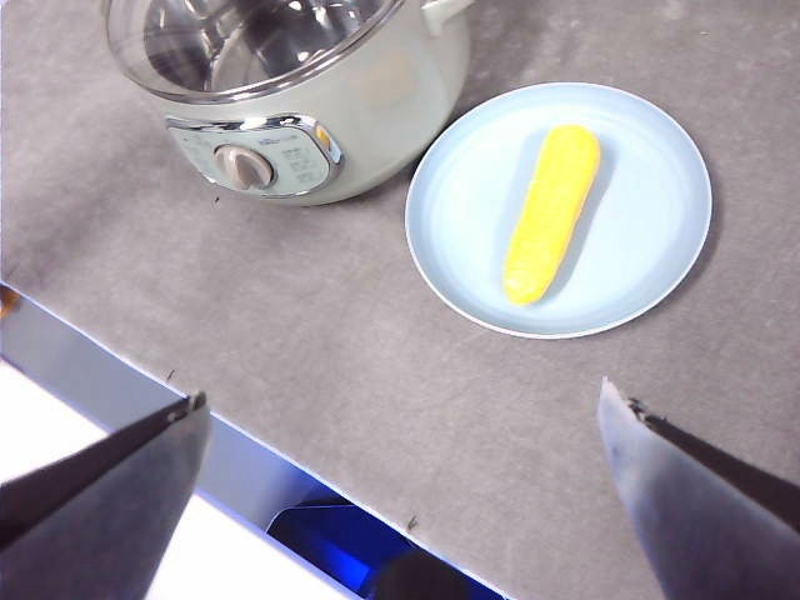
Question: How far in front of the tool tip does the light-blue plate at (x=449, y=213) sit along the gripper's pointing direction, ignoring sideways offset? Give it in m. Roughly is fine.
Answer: ~0.30 m

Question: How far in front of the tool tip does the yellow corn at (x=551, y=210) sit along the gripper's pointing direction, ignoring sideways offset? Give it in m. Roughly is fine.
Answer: ~0.24 m

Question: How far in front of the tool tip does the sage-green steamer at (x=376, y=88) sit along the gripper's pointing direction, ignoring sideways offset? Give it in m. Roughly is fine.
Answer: ~0.27 m

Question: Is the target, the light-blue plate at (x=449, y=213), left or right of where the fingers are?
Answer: right

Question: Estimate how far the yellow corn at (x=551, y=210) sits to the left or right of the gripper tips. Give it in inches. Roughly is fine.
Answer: right 4 in

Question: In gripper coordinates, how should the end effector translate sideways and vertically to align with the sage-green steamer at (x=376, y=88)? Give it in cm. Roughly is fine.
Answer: left 2 cm, up 7 cm

